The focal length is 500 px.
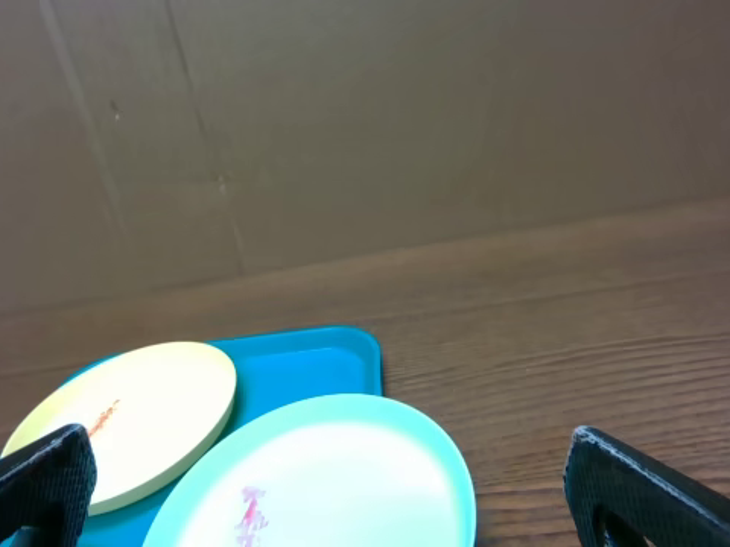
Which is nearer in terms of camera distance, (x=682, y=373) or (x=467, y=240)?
(x=682, y=373)

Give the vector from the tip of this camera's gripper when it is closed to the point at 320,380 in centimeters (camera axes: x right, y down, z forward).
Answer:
(-3.1, 5.5, 31.7)

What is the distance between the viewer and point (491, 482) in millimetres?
300

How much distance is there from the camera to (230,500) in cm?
30.6

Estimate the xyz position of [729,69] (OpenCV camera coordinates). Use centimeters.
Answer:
(38.7, -21.8, 55.2)

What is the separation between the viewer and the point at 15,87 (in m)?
0.54

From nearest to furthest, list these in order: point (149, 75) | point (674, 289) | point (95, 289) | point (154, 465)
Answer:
point (154, 465)
point (674, 289)
point (149, 75)
point (95, 289)

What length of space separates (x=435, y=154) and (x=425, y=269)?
13.7 centimetres

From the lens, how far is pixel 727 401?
12.94 inches

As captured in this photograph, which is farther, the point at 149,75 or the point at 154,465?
the point at 149,75

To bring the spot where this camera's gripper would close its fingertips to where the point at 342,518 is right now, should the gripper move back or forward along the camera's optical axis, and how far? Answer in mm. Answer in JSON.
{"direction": "forward", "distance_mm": 194}

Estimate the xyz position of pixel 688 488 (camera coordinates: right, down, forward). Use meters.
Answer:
(0.044, 0.029, 0.071)

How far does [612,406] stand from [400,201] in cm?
34.3

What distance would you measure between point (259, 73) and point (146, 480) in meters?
0.43

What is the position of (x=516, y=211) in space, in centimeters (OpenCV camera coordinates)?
(18.2, -7.5, 61.4)

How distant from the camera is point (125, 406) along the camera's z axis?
0.42m

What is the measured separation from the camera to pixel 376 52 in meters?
0.54

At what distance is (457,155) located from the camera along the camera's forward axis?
1.921 feet

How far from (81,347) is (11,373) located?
0.253 feet

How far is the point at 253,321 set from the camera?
20.72 inches

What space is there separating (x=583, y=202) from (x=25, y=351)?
27.20 inches

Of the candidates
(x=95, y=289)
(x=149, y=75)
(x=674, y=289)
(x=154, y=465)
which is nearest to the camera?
(x=154, y=465)

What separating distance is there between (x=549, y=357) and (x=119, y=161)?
52.4cm

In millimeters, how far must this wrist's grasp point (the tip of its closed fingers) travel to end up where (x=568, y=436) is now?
274

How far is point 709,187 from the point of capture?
1.985ft

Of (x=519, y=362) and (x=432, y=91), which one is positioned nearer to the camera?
(x=519, y=362)

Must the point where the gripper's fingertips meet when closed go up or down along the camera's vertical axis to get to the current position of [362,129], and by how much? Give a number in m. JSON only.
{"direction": "up", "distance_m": 0.201}
